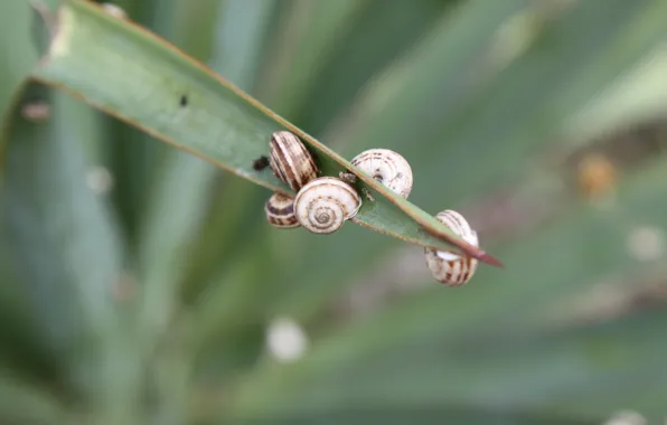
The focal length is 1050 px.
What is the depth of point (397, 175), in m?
0.211
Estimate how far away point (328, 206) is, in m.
0.204
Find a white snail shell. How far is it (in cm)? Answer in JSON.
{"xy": [450, 258], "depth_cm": 20.9}
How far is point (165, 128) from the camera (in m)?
0.211
